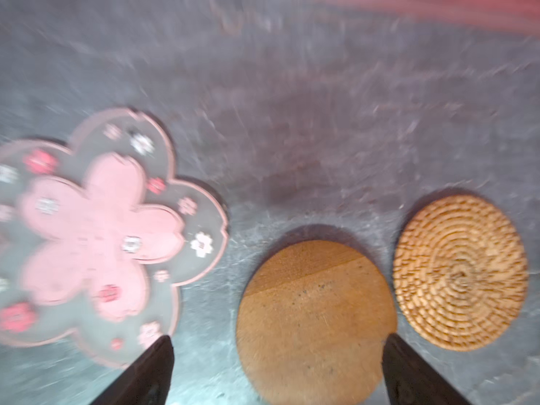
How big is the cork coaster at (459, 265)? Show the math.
Real size ~ 10.6 cm
Edge pixels: (426, 205), (494, 340)
Size in the image = sqrt((494 - 426)**2 + (340 - 205)**2) = 151 px
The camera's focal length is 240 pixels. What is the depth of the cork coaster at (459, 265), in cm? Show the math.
Distance from the camera = focal length * real size / size in the image = 240 * 10.6 / 151 = 16.8 cm
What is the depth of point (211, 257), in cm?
16.0
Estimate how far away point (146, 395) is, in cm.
7.8
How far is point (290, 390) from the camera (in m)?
0.154
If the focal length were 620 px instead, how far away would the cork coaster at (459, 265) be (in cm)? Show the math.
Distance from the camera = focal length * real size / size in the image = 620 * 10.6 / 151 = 43.5 cm
